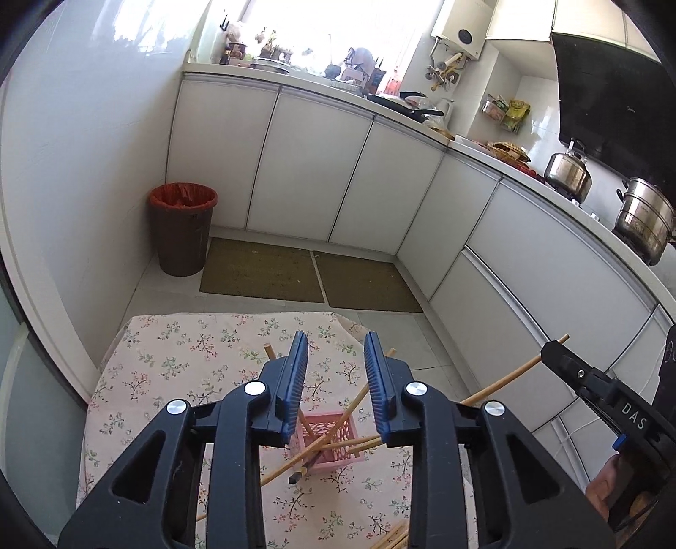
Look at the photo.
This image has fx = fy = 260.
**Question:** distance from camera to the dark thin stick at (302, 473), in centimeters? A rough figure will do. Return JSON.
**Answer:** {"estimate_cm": 20}

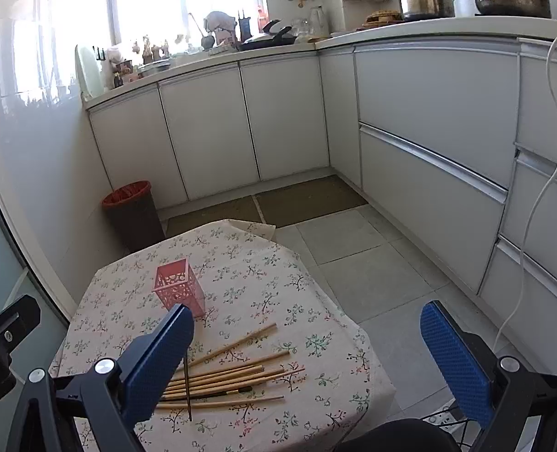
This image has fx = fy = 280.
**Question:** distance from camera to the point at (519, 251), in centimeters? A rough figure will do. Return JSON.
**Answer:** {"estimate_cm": 45}

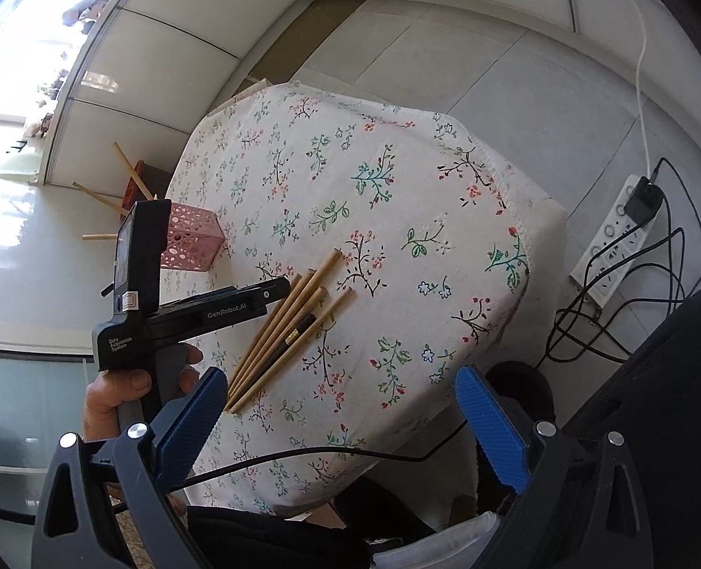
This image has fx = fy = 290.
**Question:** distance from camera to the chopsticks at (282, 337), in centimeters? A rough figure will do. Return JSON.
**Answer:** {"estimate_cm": 27}

